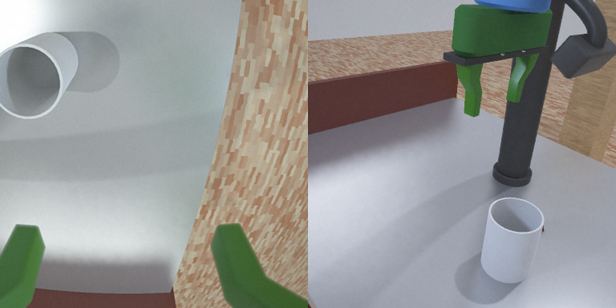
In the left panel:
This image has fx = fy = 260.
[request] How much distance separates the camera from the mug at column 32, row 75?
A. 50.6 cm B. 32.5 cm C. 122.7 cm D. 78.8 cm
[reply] B
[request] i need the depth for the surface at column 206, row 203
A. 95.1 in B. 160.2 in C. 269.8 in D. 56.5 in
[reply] D
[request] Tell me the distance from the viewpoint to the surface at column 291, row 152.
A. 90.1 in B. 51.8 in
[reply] B
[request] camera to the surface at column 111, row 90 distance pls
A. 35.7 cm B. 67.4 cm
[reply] A
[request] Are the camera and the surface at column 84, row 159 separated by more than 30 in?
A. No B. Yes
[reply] A
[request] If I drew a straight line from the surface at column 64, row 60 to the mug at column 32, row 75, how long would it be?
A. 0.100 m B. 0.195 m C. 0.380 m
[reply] A
